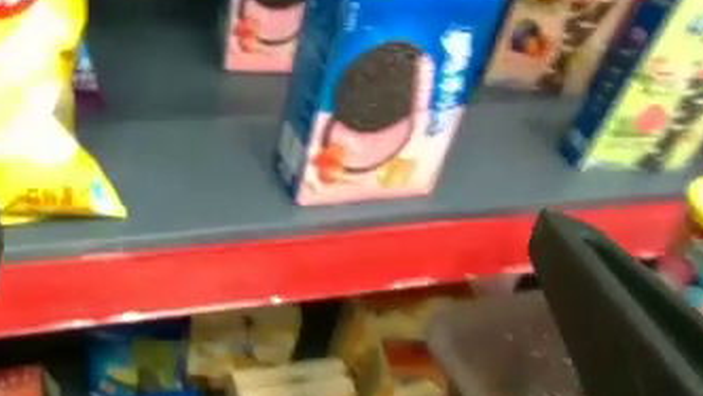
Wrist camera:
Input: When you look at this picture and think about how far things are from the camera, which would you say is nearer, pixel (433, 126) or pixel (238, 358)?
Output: Pixel (433, 126), I think.
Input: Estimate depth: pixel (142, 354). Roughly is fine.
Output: It's about 28 inches away.
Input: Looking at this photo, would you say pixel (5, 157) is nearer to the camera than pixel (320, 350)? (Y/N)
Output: Y
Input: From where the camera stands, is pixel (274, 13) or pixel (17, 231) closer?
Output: The nearer one is pixel (17, 231).
